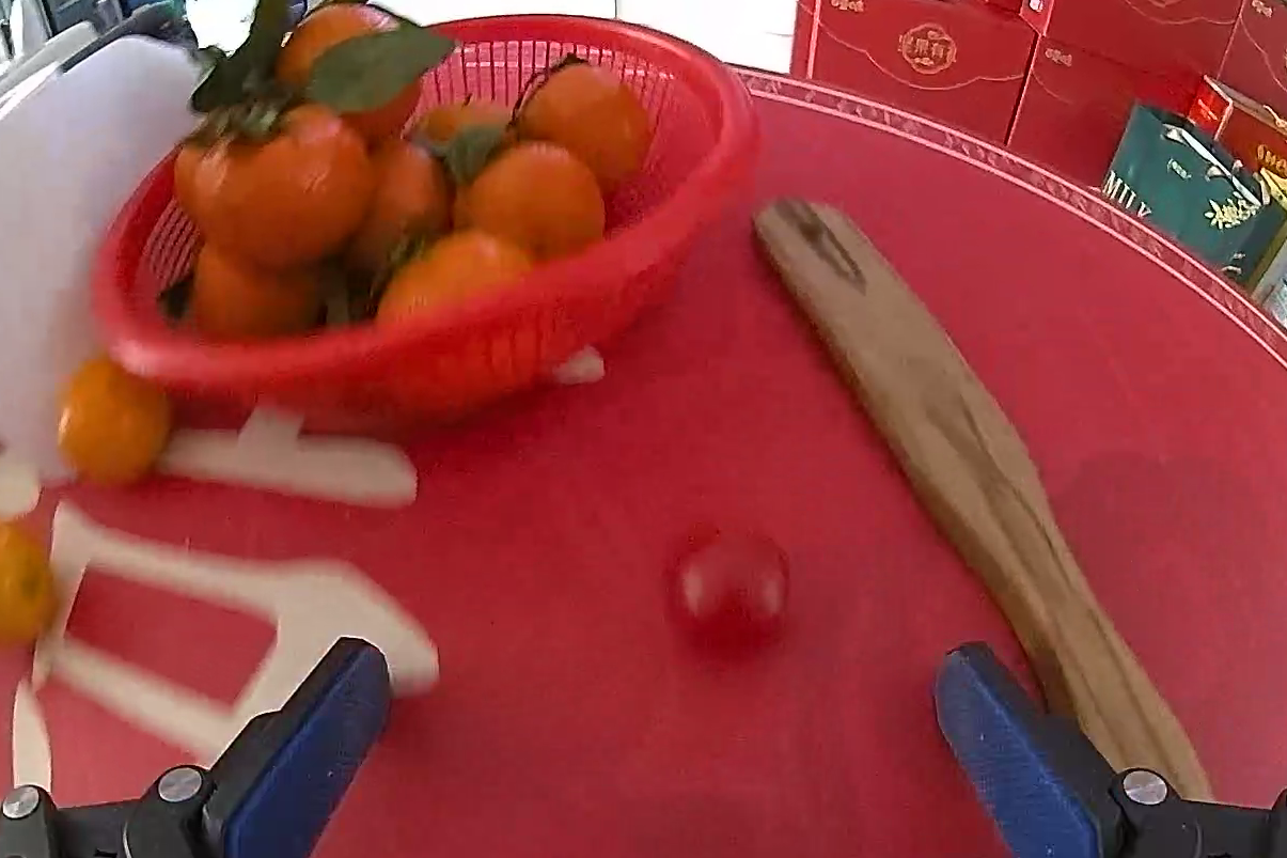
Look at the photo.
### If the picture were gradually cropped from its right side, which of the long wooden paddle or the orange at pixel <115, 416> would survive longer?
The orange.

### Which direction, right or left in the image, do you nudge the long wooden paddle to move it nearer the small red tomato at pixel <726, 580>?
Left.

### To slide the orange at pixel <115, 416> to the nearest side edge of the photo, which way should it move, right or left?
Left.

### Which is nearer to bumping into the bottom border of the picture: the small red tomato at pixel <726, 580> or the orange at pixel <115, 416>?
The small red tomato.

